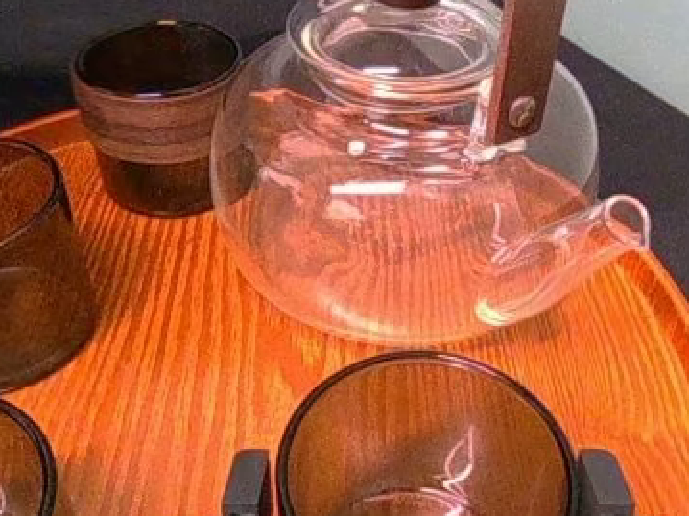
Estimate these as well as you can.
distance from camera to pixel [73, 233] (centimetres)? Roughly 25.9 cm
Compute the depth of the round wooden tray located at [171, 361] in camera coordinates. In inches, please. Roughly 10.5 in
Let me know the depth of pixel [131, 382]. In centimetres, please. Roughly 26.0 cm
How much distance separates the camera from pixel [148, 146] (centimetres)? Roughly 30.3 cm
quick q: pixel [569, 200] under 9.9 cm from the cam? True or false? False
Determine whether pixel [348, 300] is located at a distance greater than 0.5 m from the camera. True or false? False
